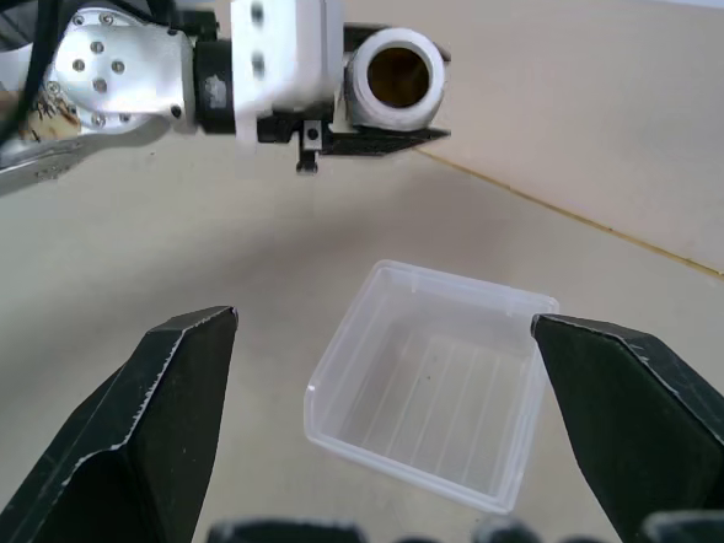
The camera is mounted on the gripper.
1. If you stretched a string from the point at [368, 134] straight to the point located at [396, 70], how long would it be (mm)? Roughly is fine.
32 millimetres
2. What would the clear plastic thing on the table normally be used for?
It is normally used for holding or storing small items.
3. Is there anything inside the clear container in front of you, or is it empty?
It's empty.
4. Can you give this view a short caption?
Robot arm holding a white roll near a plastic tub
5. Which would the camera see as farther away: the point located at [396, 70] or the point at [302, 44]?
The point located at [396, 70]
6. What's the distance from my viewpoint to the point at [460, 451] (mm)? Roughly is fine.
247 millimetres
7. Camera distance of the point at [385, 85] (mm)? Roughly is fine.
229 millimetres
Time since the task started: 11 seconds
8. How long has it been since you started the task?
11 seconds
